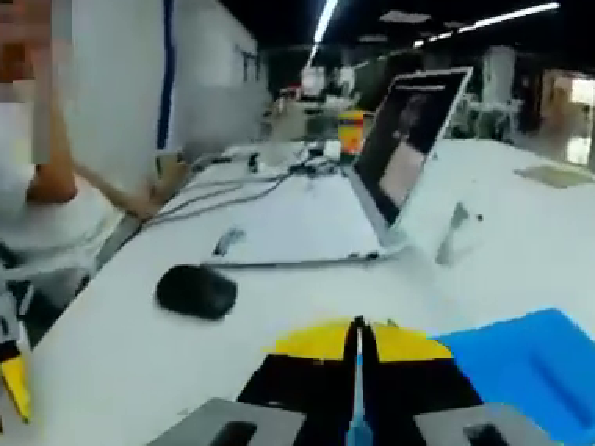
<question>which is deeper pixel <400, 80> or the blue bin seen at <539, 368></question>
<answer>pixel <400, 80></answer>
<question>Measure how far the blue bin seen at <539, 368> and pixel <421, 351> are from each other.</question>
<answer>209 millimetres</answer>
<question>Determine the distance from pixel <147, 127> to pixel <351, 340>.</question>
<answer>3111 millimetres</answer>
